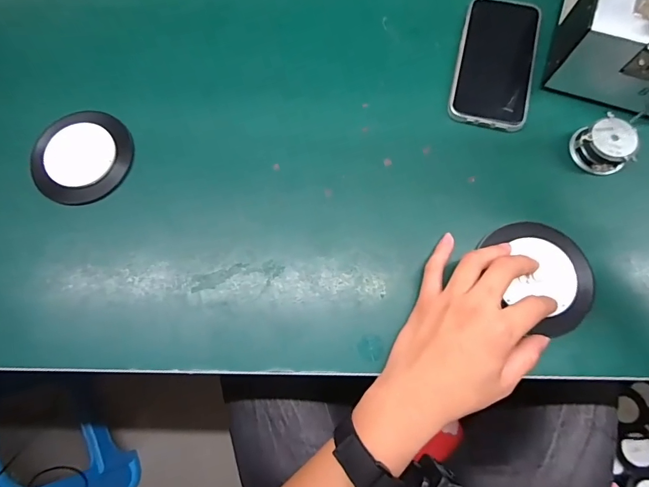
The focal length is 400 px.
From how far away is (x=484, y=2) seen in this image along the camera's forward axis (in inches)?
16.95

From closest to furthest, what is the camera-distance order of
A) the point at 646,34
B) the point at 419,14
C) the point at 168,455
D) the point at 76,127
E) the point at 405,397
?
the point at 405,397 → the point at 646,34 → the point at 76,127 → the point at 419,14 → the point at 168,455

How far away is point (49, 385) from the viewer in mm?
779

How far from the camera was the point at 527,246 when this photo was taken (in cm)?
36.3

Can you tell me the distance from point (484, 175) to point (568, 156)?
3.33 inches

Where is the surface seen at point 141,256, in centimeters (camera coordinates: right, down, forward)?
(-17.4, 1.3, 37.1)

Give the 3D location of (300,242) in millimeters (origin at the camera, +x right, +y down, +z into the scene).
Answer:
(-23, -1, 374)

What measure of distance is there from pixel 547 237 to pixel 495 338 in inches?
4.94

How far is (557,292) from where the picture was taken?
0.357 meters

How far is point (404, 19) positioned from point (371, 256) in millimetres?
270

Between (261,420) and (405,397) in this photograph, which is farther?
(261,420)

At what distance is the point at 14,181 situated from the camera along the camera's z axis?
38.7 cm

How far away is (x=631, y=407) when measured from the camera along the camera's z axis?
38.73 inches

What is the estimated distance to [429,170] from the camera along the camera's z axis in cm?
39.3

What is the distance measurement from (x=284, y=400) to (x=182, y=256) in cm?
22.1

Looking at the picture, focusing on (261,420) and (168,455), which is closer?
(261,420)

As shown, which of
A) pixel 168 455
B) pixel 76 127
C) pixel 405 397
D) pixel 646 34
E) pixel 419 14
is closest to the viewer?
pixel 405 397

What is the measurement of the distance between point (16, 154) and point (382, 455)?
0.446 metres

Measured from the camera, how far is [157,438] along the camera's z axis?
1.017 metres

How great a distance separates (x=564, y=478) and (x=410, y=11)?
538 mm

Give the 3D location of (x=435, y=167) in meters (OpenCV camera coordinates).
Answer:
(0.107, -0.074, 0.393)

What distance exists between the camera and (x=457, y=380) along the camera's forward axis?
0.988 ft

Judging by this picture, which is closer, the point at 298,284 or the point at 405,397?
the point at 405,397
